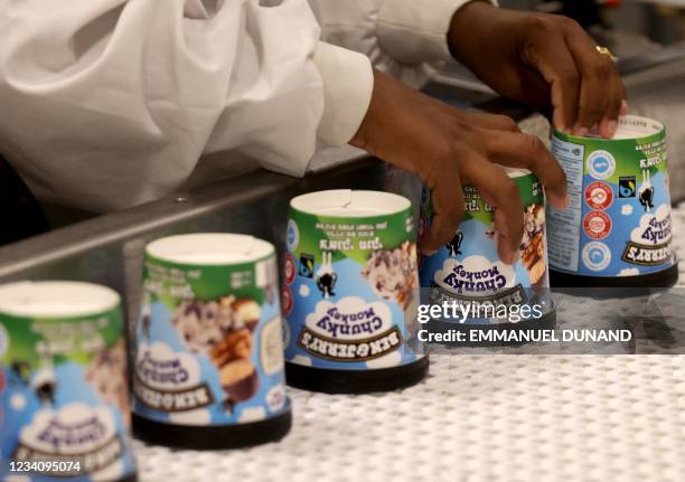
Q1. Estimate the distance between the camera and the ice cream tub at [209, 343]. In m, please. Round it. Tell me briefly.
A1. The ice cream tub at [209, 343] sits about 1.1 metres away.

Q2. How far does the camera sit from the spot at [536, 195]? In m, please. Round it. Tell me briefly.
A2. The depth is 1.3 metres.

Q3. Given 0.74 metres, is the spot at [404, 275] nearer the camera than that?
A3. no

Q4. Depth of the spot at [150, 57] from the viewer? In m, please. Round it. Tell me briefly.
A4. 1.3 metres.

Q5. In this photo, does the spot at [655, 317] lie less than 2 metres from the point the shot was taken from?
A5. yes

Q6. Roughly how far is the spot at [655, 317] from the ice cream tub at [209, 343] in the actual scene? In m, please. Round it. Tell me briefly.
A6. That's roughly 0.4 metres.

